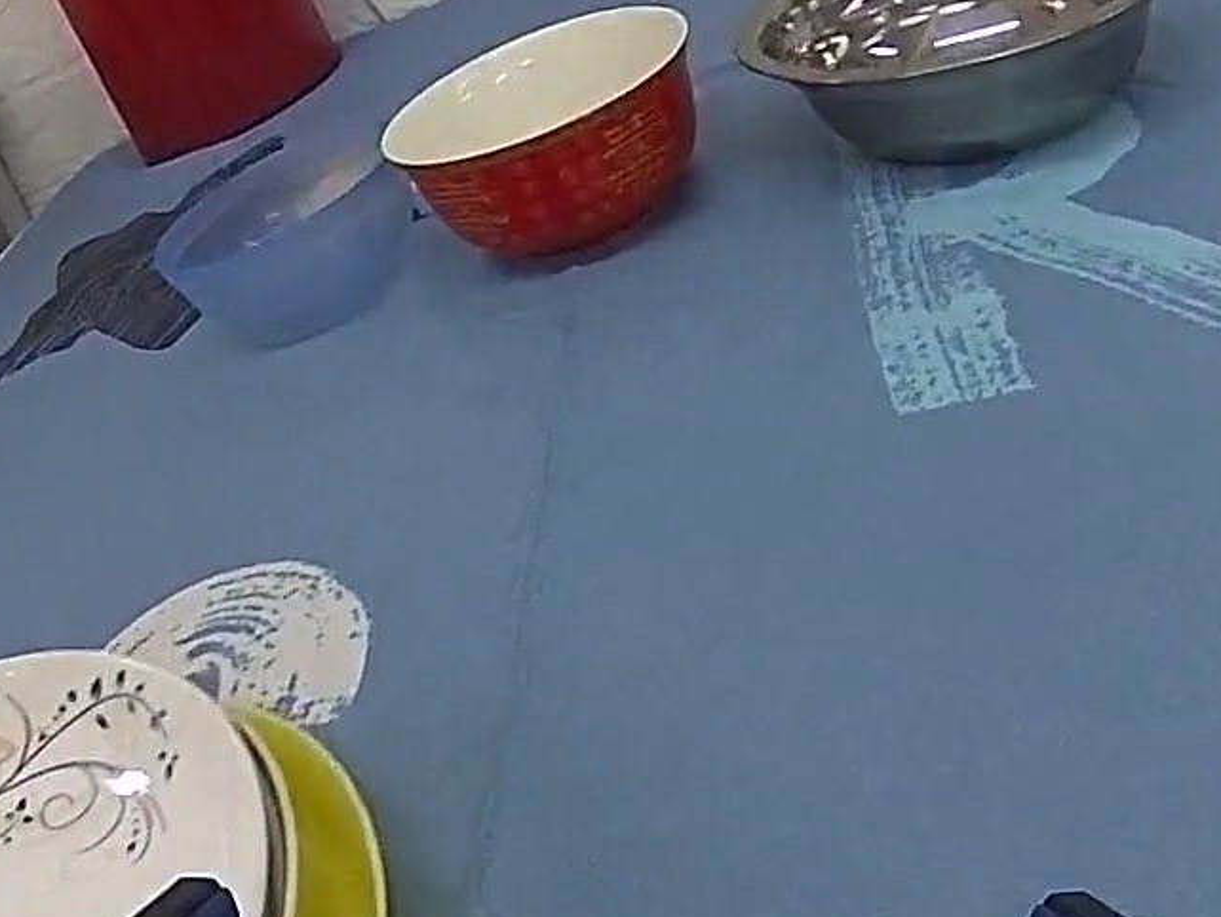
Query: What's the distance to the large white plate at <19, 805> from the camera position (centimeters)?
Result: 30.1 cm
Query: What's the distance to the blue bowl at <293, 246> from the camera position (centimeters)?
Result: 46.4 cm
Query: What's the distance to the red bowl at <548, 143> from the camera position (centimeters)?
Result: 41.0 cm
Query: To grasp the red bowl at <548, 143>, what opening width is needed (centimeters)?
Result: 9.1 cm
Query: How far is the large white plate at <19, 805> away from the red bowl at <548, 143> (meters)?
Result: 0.240 m
